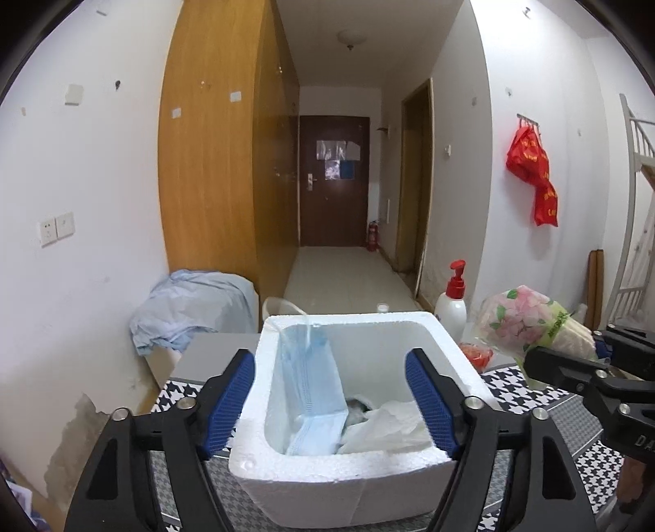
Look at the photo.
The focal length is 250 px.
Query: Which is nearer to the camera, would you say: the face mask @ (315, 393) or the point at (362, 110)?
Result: the face mask @ (315, 393)
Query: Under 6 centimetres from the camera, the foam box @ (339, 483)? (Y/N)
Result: N
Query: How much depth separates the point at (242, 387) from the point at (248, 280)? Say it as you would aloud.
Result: one hundred twenty-four centimetres
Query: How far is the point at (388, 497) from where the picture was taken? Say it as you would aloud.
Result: twelve centimetres
